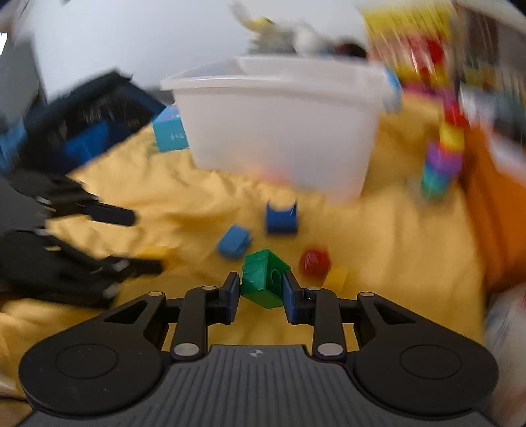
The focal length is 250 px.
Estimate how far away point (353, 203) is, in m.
0.275
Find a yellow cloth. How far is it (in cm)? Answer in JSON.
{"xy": [413, 254], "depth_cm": 20.9}
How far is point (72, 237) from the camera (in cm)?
25.8
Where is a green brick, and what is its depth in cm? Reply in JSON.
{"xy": [263, 269], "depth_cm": 13.5}
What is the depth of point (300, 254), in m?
0.231
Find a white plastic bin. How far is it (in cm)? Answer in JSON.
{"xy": [295, 120], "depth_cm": 22.9}
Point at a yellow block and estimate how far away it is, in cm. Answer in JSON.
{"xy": [452, 137], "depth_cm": 20.2}
